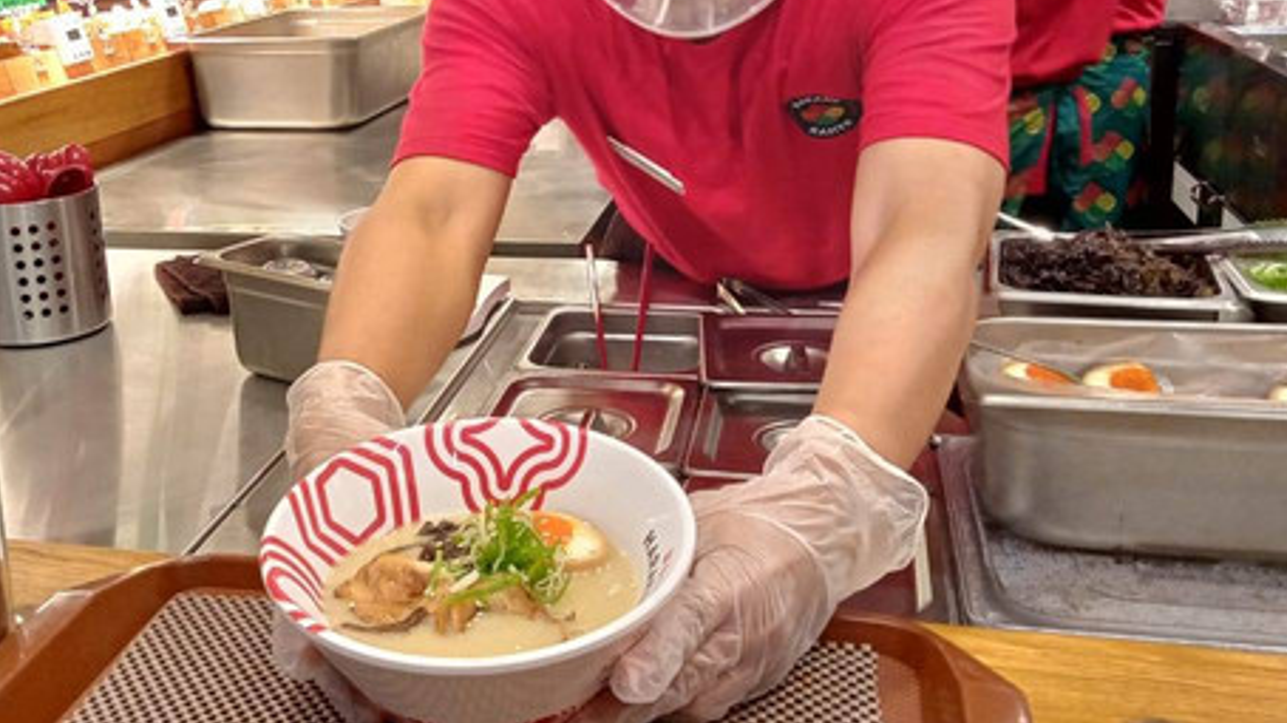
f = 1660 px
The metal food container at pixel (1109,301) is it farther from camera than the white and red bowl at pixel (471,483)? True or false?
True.
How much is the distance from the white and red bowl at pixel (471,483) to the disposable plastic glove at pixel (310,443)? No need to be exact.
My estimate is 108 mm.
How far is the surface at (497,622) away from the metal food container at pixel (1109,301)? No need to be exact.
Best guess: 593 mm.
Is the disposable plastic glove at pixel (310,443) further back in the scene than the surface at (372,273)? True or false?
False.
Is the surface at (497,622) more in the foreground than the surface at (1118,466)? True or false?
True.
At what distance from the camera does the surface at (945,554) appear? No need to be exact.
Close to 822 mm.
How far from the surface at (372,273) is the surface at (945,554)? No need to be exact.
Around 337 mm, point to point.
